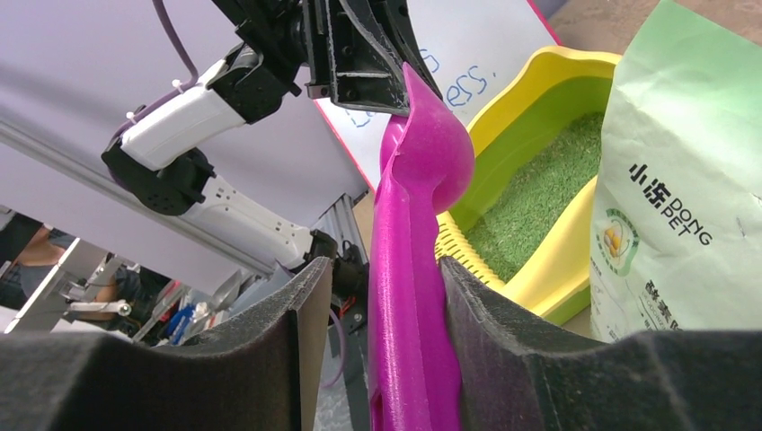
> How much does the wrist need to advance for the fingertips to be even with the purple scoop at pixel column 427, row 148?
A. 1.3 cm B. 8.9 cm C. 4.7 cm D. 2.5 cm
C
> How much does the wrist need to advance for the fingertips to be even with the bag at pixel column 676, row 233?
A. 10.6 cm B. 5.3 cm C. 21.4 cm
B
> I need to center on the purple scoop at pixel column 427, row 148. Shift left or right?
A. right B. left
A
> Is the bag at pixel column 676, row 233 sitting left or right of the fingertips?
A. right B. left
A
